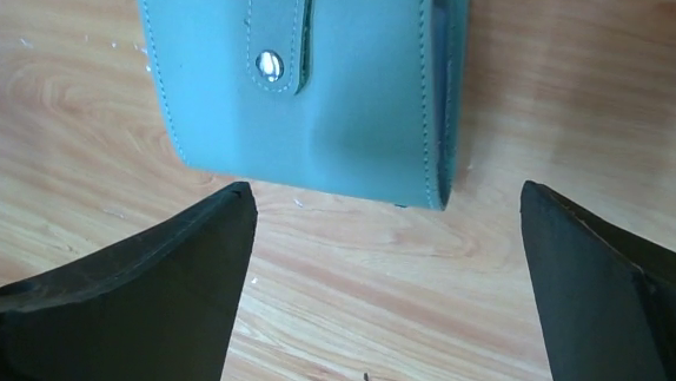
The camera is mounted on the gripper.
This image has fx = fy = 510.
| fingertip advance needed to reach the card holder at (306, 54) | 1.4 inches. |
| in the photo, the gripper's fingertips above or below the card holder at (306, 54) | Below. |
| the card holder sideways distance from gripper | 0.7 inches to the left. |
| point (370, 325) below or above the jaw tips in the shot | Below. |
